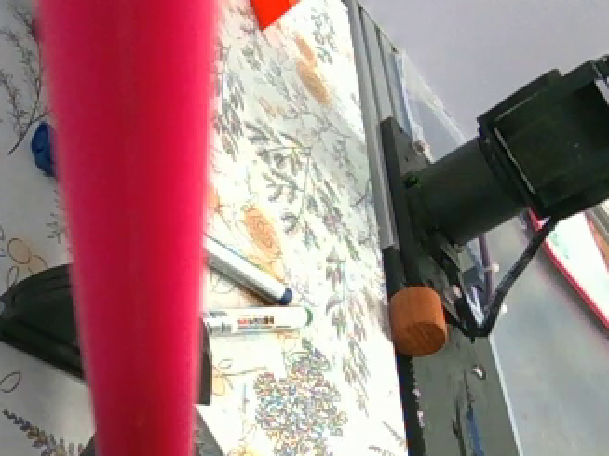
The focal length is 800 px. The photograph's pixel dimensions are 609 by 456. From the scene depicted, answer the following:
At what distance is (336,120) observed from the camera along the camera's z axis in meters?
0.593

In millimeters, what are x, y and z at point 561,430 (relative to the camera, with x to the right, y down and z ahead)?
(197, 160, 650)

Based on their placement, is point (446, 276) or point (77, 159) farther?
point (446, 276)

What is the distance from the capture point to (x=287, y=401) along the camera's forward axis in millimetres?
334

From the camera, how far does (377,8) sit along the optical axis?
2.828ft

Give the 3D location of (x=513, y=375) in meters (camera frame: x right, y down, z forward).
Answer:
(0.151, 0.110, 0.616)

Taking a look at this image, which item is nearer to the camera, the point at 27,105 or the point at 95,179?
the point at 95,179

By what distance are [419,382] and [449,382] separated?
0.046 meters

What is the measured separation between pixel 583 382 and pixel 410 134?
0.288 m

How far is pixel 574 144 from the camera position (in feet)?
1.770

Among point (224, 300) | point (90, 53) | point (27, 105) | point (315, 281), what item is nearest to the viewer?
point (90, 53)

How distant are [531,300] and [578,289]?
0.676 ft

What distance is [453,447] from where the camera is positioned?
451mm

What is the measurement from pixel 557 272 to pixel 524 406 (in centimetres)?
40.6

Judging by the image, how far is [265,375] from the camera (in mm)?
330

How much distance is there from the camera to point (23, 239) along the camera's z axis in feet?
0.817

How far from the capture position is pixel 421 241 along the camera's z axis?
1.857 feet

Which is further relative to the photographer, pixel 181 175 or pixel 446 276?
pixel 446 276

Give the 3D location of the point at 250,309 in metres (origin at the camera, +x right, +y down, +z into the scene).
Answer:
(-0.023, 0.035, 0.337)

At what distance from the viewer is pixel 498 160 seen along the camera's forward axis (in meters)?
0.562

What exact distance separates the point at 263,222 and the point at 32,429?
0.694 ft

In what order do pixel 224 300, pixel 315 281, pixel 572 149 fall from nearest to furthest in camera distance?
pixel 224 300
pixel 315 281
pixel 572 149
